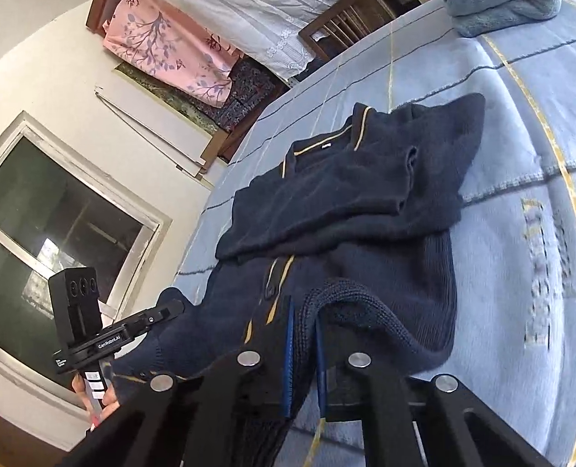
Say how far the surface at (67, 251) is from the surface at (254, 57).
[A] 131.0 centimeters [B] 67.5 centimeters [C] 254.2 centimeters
[A]
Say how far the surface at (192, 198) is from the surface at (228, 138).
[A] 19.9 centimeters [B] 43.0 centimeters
[B]
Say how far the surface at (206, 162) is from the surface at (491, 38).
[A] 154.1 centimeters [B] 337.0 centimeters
[A]
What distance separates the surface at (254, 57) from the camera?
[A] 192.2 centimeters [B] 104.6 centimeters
[B]
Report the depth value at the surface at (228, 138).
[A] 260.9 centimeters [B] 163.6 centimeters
[B]
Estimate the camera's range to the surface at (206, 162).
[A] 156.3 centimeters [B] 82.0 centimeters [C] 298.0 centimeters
[A]
